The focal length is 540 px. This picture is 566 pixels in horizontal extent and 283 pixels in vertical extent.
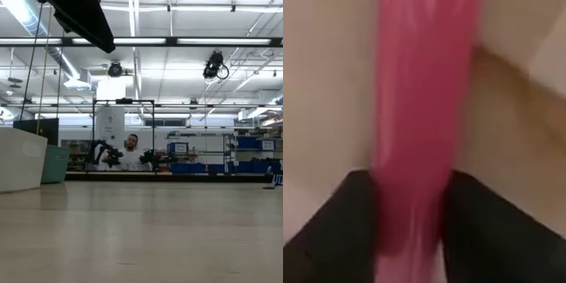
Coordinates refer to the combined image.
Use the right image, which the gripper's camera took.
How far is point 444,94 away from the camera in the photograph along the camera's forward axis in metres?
0.083

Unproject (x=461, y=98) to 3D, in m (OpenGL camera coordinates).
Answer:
(0.005, 0.007, -0.084)

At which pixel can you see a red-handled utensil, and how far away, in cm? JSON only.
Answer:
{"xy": [436, 9], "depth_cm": 7.7}

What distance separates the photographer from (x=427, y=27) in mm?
78

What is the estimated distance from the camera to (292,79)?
9.0 cm

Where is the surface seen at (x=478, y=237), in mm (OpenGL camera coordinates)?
(8, -14, -82)

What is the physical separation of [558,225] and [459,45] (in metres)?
0.037

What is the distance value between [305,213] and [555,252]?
0.046 meters

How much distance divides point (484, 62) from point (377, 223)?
0.102ft

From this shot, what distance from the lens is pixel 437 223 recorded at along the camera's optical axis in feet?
0.305

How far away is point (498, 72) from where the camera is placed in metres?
0.085

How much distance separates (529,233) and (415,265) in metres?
0.023

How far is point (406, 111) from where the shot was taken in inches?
3.29

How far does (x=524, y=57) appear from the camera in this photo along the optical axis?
84 millimetres

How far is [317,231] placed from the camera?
7.6 cm
